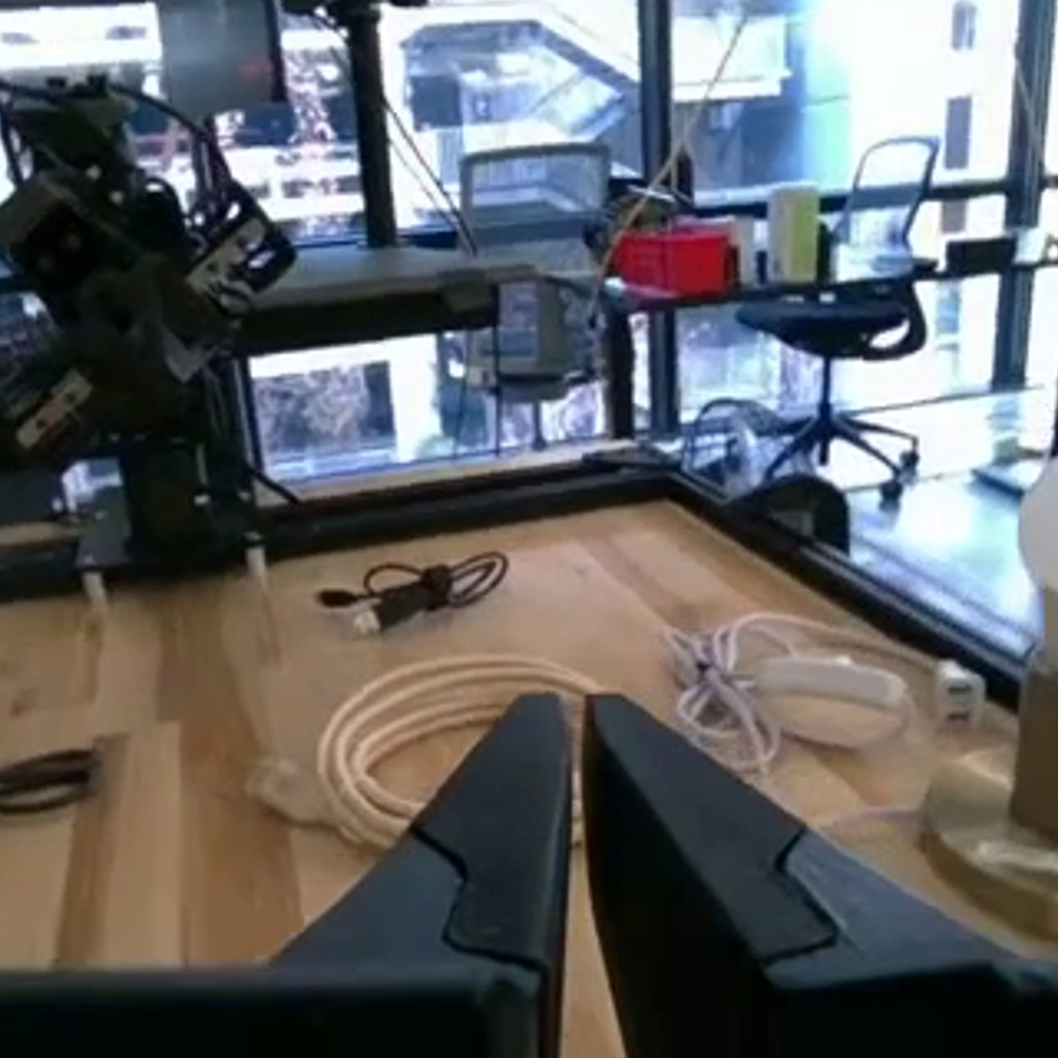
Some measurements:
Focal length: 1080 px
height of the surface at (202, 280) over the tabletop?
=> Relative to the tabletop, the height of the surface at (202, 280) is 203 millimeters.
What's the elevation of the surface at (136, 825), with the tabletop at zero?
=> Measured up from the tabletop, the surface at (136, 825) is at 0 millimeters.
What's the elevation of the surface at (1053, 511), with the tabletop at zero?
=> Relative to the tabletop, the height of the surface at (1053, 511) is 136 millimeters.
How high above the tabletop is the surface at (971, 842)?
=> Relative to the tabletop, the height of the surface at (971, 842) is 17 millimeters.
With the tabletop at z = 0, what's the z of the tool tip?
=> The tool tip's height over the tabletop is 200 millimeters.
